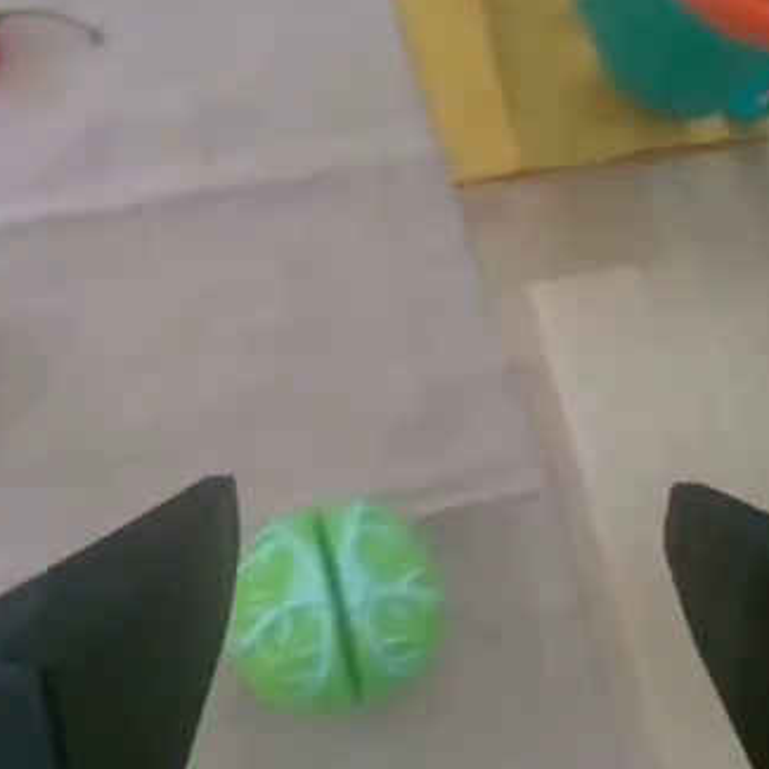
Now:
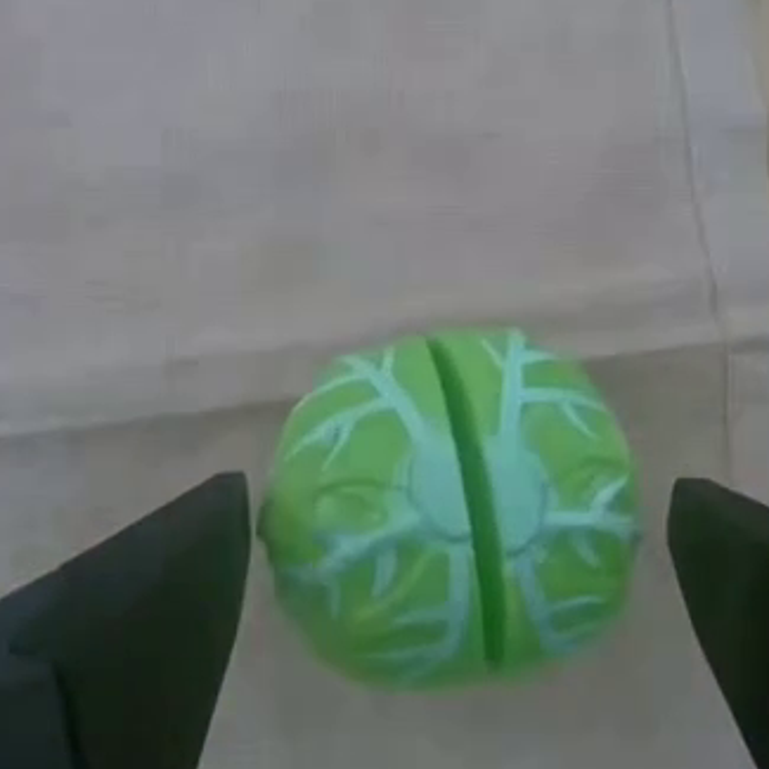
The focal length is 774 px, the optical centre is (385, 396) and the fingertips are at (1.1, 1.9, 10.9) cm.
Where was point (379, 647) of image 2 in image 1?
[285, 674]
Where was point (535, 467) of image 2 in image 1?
[364, 564]
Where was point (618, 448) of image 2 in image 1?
[417, 553]
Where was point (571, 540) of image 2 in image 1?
[388, 603]
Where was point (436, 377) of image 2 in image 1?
[312, 525]
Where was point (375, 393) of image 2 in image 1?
[279, 536]
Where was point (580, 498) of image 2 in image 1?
[392, 579]
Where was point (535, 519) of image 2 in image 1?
[366, 592]
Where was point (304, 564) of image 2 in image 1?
[242, 632]
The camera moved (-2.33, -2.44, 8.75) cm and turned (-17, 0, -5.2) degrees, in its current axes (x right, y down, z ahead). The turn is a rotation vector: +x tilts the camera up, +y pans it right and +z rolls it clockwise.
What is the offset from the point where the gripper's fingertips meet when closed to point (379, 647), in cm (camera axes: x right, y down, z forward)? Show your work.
In image 1: (285, 674)
Lens distortion: small
Corrected for the turn = (285, 674) rotated by (17, 0, 5.2) degrees = (277, 424)
Disparity in y = 424 - 647 = -223 px
Pixels from centre = 424 - 396 = 28 px
Depth = (focal length * move down - pixels from centre * move ahead) / disparity = (774 * (-2.44) - 28 * 8.75) / (-223) = (-1888.56 - 245) / (-223) = -2133.56 / (-223) = 9.6 cm
Right of the camera = (x - centre x) * depth / focal length = (379 - 385) * 9.6 / 774 = -0.1 cm
Down from the camera = (y - centre y) * depth / focal length = (647 - 396) * 9.6 / 774 = 3.1 cm
Offset = (right, down, depth) - fingertips = (-0.1, 3.1, 9.6) - (1.1, 1.9, 10.9) = (-1.2, 1.2, -1.3) cm
Between the fingers? yes
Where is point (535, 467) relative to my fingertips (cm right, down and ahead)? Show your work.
In image 1: (364, 564)
Lens distortion: small
Corrected for the turn = (364, 564) rotated by (17, 0, 5.2) degrees = (360, 329)
Disparity in x = 360 - 535 = -175 px
Pixels from centre = 360 - 385 = -25 px
Depth = (focal length * move right - pixels from centre * move ahead) / disparity = (774 * (-2.33) - (-25) * 8.75) / (-175) = (-1803.42 - (-218.75)) / (-175) = -1584.67 / (-175) = 9.1 cm
Right of the camera = (x - centre x) * depth / focal length = (535 - 385) * 9.1 / 774 = 1.8 cm
Down from the camera = (y - centre y) * depth / focal length = (467 - 396) * 9.1 / 774 = 0.8 cm
Offset = (right, down, depth) - fingertips = (1.8, 0.8, 9.1) - (1.1, 1.9, 10.9) = (0.7, -1.1, -1.8) cm
Between the fingers? maybe
